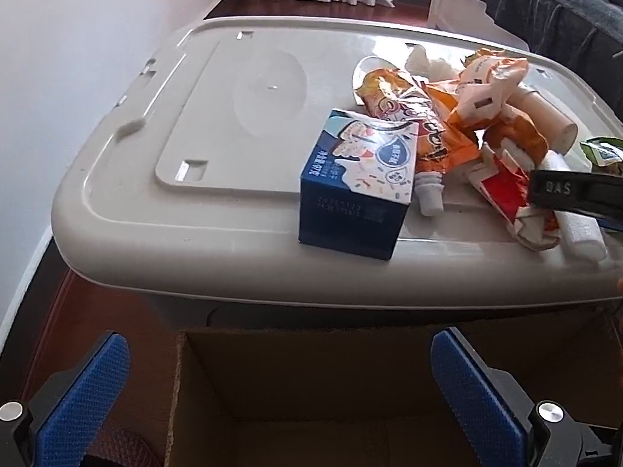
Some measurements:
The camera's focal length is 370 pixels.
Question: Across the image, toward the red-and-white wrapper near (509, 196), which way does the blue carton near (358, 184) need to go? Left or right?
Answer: right

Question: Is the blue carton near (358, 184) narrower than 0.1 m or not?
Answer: yes

